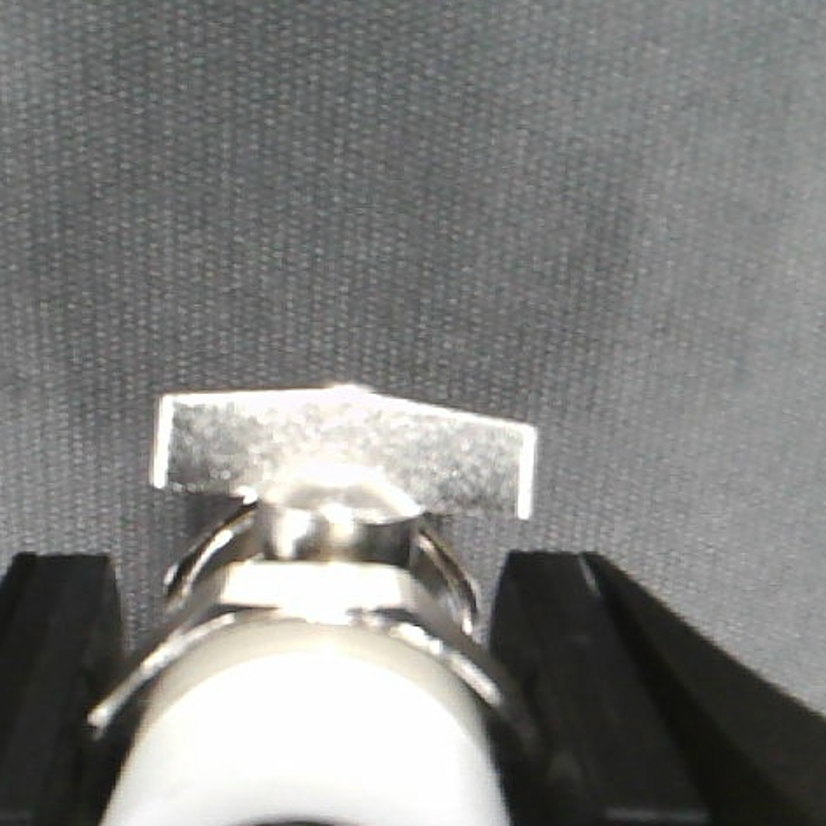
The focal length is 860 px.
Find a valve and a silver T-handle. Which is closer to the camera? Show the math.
Valve: at (307, 728), depth ≈ 7.8 cm
Silver T-handle: at (342, 447), depth ≈ 11.3 cm
Compare the depths: 7.8 < 11.3
Closer: valve
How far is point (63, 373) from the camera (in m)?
0.166
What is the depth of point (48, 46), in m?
0.151
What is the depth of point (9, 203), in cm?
15.7
